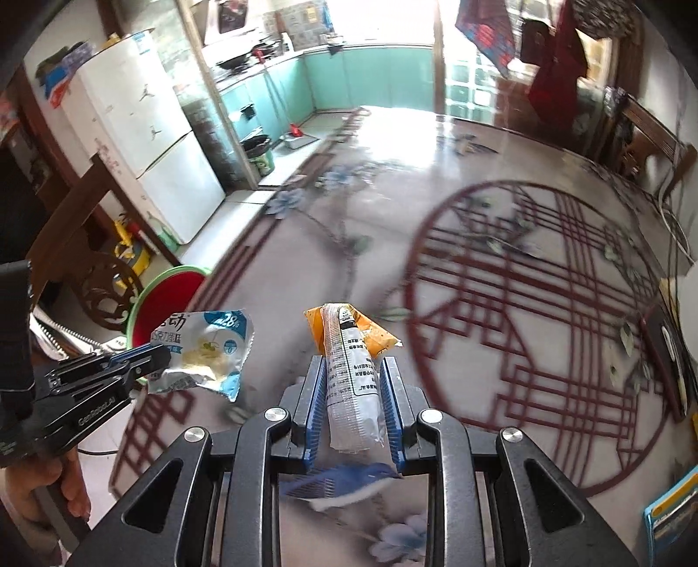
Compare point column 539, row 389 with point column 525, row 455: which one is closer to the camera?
point column 525, row 455
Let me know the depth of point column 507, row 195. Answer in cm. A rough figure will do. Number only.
32
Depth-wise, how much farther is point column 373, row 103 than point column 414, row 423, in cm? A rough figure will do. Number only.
206
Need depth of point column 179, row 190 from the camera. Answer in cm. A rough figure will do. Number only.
136
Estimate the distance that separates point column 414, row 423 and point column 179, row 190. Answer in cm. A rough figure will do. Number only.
182
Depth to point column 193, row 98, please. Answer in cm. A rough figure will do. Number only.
116
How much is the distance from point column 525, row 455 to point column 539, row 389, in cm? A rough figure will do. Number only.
19
